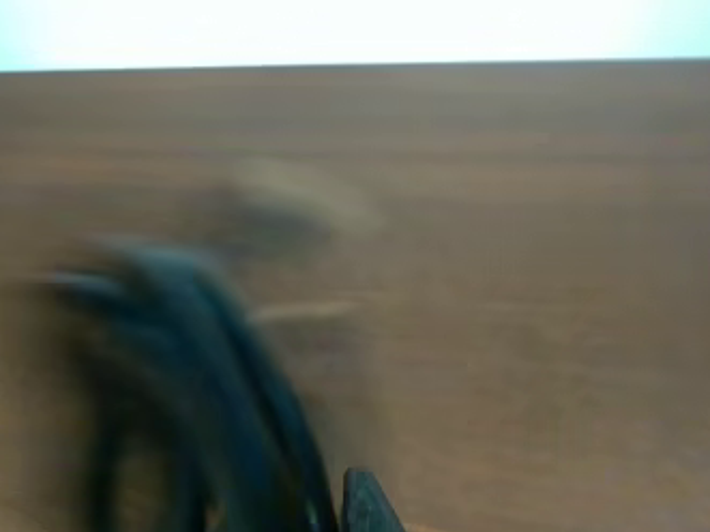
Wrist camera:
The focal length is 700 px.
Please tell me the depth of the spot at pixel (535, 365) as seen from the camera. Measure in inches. About 18 in.
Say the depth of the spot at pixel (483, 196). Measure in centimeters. Estimated at 53 cm.
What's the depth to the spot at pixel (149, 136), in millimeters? Around 628 mm.
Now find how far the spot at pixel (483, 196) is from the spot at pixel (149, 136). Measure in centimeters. Somewhere around 31 cm.
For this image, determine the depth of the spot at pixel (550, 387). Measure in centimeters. Around 44 cm.
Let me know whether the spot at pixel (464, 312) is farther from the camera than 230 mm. yes
